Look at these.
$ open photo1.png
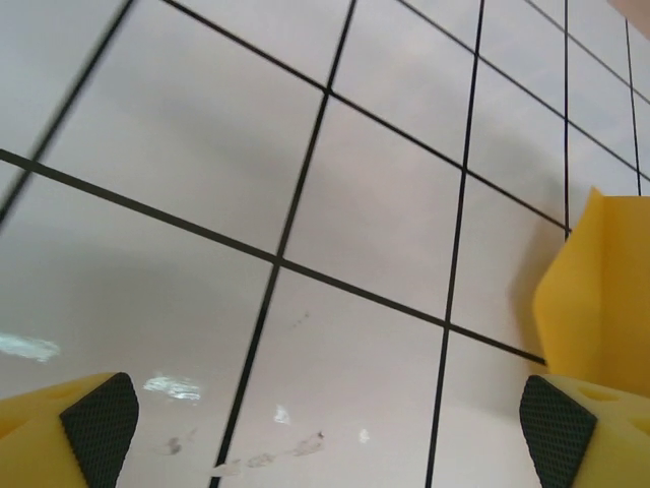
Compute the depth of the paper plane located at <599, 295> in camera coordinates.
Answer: It's roughly 10.1 inches from the lens.
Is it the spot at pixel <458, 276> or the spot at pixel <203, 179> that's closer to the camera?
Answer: Should be the spot at pixel <203, 179>.
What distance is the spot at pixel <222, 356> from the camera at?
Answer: About 6.3 inches.
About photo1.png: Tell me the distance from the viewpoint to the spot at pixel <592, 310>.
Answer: Estimated at 9.9 inches.
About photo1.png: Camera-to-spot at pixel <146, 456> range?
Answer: The camera is 5.5 inches from the spot at pixel <146, 456>.
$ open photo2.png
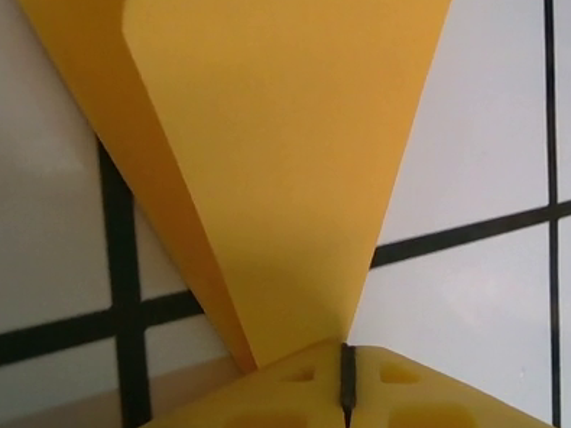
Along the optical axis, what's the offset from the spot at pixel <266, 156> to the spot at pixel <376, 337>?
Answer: That's about 1.0 inches.
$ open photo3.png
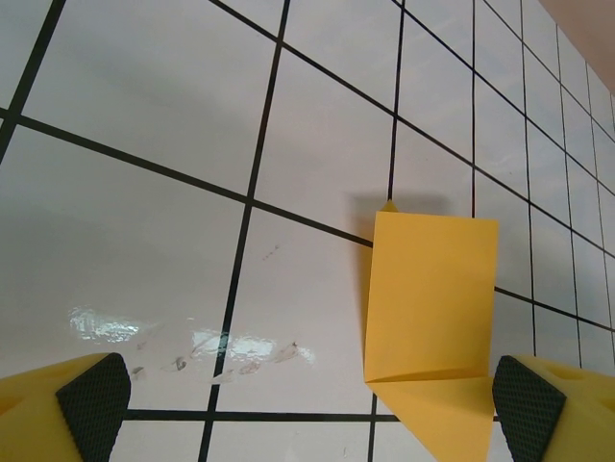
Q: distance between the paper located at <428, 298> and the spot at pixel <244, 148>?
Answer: About 5.4 inches, straight-line.
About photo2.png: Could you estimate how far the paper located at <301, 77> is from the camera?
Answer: The depth is 3.1 inches.
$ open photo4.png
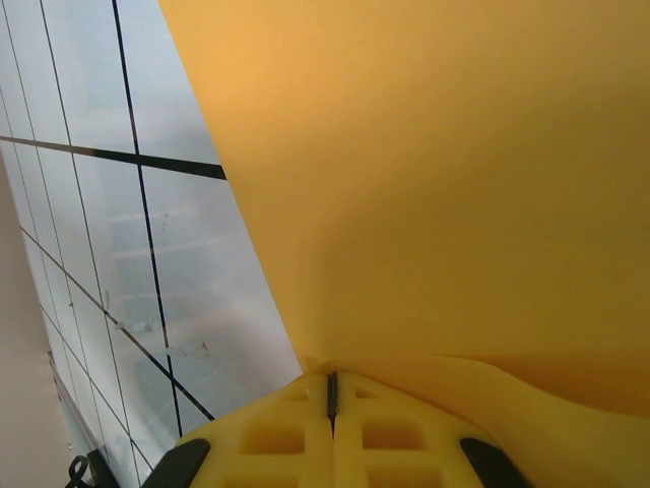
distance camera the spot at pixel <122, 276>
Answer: I'd say 8.1 inches.
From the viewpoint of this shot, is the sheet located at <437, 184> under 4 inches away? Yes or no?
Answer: yes
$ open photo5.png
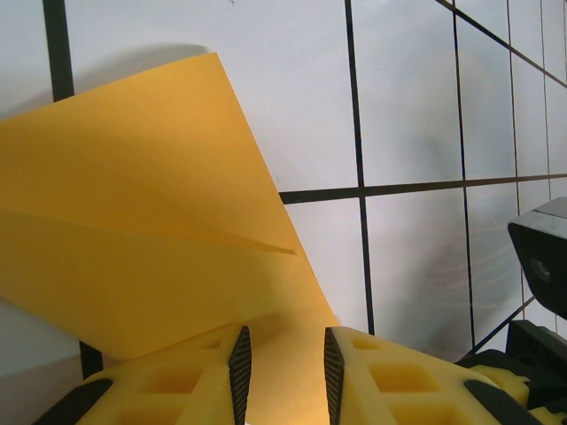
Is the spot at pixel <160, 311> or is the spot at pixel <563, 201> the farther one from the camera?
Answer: The spot at pixel <563, 201> is the farther one.
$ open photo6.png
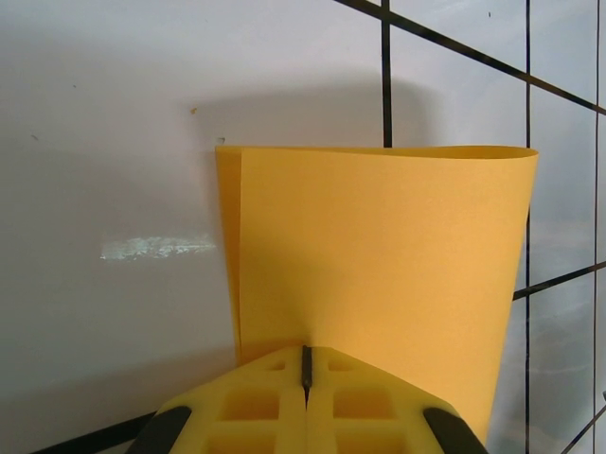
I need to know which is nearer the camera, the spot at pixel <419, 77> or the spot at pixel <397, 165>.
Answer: the spot at pixel <397, 165>
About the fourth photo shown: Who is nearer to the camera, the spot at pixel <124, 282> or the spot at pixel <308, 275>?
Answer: The spot at pixel <308, 275> is nearer.
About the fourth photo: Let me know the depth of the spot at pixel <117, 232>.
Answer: Approximately 7.7 inches.
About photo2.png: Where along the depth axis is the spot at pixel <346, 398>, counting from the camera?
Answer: 2.9 inches from the camera.
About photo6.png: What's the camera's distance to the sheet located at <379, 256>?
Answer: It's roughly 3.7 inches from the lens.
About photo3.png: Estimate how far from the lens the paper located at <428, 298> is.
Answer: 9.0 inches, roughly.
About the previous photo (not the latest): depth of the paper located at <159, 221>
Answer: About 3.2 inches from the camera.
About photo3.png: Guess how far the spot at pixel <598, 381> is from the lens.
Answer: It's about 2.9 inches away.
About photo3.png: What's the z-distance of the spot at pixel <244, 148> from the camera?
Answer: About 7.7 inches.
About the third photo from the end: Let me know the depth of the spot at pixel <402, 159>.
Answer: Estimated at 2.7 inches.
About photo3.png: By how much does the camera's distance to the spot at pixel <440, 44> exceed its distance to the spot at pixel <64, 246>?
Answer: Depth difference is 7.2 inches.
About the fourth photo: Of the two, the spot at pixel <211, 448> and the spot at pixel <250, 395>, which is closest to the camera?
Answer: Closer: the spot at pixel <211, 448>
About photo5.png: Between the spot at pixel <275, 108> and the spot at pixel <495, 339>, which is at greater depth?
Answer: The farther one is the spot at pixel <495, 339>.
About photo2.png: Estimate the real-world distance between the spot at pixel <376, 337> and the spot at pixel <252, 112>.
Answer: Just about 2.0 inches.
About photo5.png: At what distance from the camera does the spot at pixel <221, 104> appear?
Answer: The camera is 3.6 inches from the spot at pixel <221, 104>.
